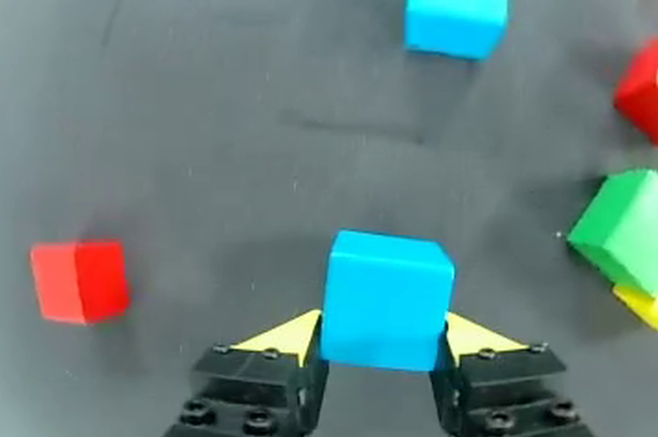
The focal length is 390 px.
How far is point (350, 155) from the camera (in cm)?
13.4
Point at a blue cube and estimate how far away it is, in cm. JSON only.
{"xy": [390, 285], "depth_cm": 8.9}
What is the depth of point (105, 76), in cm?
14.2
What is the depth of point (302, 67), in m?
0.137
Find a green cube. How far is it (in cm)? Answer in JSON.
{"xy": [636, 230], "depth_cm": 9.8}
